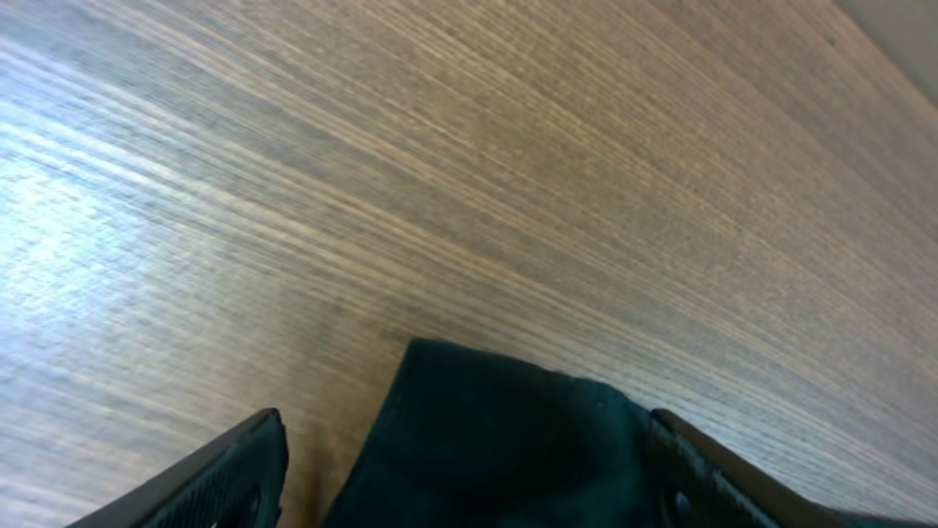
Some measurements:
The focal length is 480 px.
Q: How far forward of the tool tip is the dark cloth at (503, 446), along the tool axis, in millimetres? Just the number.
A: 38
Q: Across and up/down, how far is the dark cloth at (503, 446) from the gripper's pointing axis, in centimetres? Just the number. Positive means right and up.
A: +1.1, -4.4
